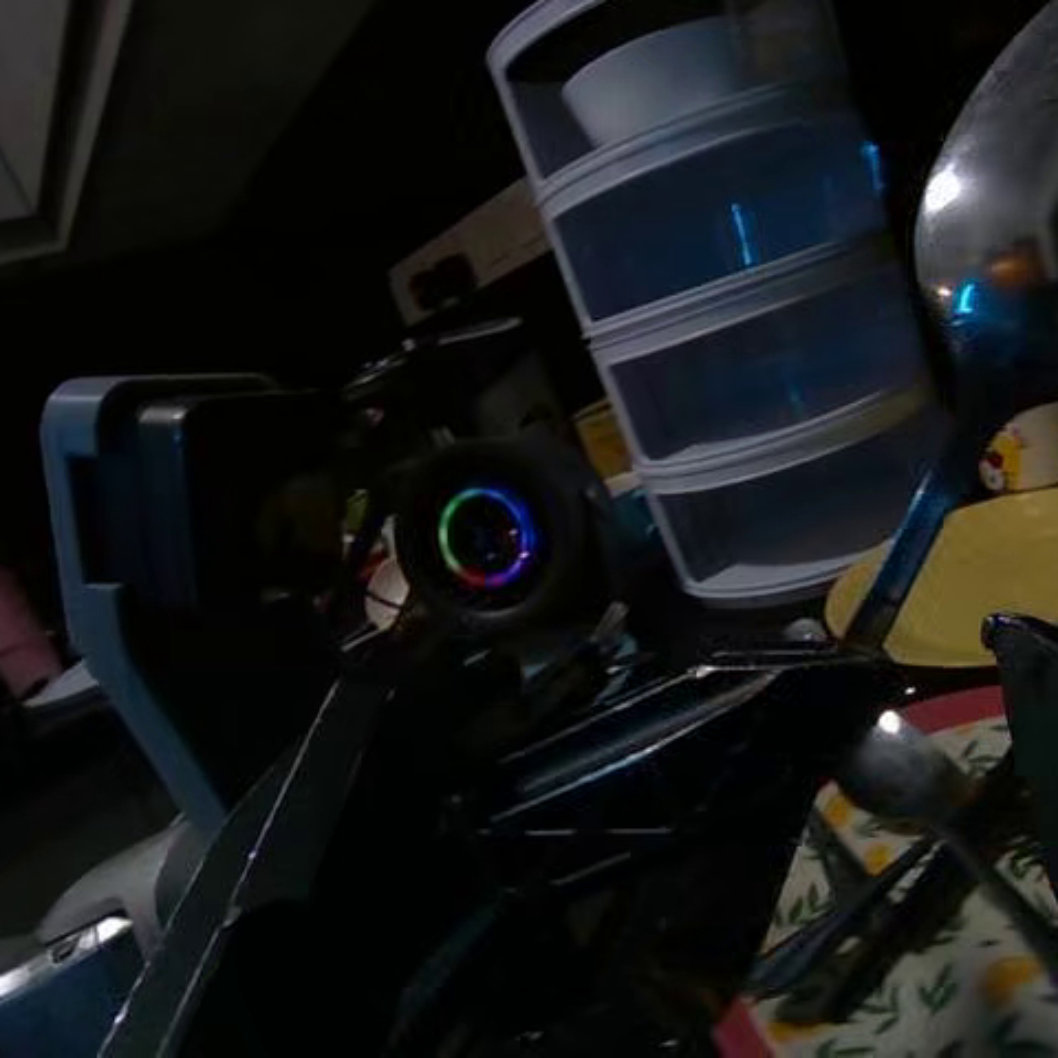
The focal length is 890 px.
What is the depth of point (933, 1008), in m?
0.239
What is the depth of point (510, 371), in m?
0.887
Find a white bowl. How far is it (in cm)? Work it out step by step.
Position in the image: (664, 76)
Endpoints: (575, 112), (736, 46)
Apparent span = √((736 − 575)² + (112 − 46)²) = 174 px
True span ≈ 11.0 cm
Distance from the camera = focal length × true span ÷ apparent span = 890 × 11.0 ÷ 174 = 56.3 cm
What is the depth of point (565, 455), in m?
0.693
